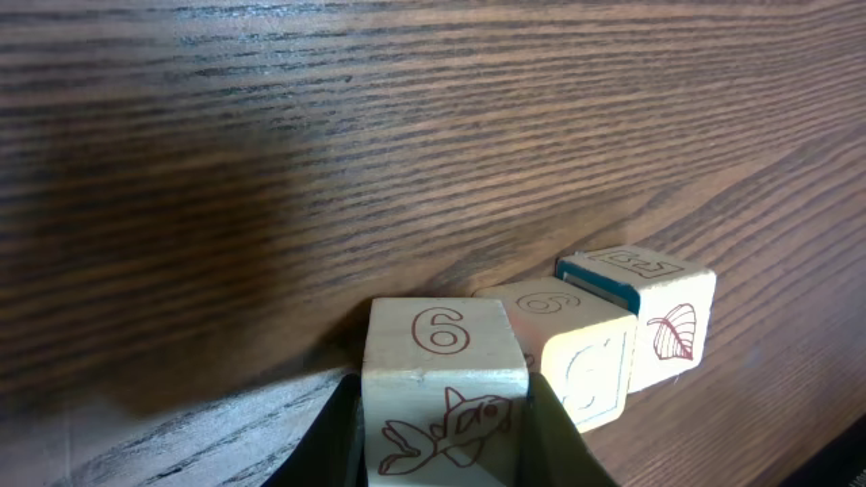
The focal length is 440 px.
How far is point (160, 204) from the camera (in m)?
0.081
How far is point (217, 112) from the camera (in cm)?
8.2
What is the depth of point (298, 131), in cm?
8.9
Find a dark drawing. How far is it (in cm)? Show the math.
Location: (476, 417)
Edge pixels: (383, 435), (510, 421)
Size in the image = √((510 − 383)² + (435 − 421)²) = 128 px
Physical size ≈ 2.4 cm
Distance from the camera = focal length × physical size ÷ size in the image = 440 × 2.4 ÷ 128 = 8.2 cm
